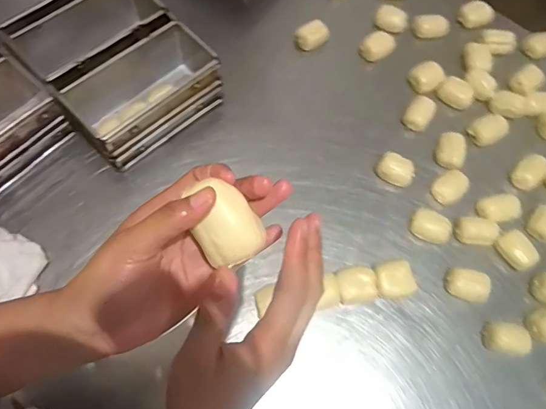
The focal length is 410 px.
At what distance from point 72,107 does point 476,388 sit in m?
0.682

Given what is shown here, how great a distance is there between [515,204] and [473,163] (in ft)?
0.322

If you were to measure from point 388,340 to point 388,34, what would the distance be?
0.531 m

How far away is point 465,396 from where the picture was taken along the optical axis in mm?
538

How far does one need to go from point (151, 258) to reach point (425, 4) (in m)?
0.834

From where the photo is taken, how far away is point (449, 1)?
2.737 ft

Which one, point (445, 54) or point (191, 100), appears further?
point (445, 54)

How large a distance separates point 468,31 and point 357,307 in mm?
561

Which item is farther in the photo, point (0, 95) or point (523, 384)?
point (0, 95)

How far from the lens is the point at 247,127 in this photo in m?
0.705

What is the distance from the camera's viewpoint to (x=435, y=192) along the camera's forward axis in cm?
63.3

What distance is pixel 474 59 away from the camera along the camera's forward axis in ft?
2.424

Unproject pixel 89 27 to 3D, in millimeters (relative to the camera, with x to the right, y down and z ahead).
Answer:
(-288, -277, 659)

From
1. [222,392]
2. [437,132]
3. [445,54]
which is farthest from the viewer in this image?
[445,54]

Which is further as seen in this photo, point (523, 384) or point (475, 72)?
point (475, 72)

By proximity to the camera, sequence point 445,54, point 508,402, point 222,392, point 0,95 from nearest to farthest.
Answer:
point 222,392
point 508,402
point 0,95
point 445,54

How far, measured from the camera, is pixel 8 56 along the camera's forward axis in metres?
0.595

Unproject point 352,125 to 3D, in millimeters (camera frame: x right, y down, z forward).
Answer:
(140, -138, 731)

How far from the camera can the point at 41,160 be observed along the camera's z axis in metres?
0.621

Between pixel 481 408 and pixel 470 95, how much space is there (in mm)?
491

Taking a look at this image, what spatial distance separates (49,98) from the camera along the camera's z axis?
1.866ft

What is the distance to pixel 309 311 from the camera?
25.2 centimetres

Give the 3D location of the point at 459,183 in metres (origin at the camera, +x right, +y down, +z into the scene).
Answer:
(0.293, -0.032, 0.649)
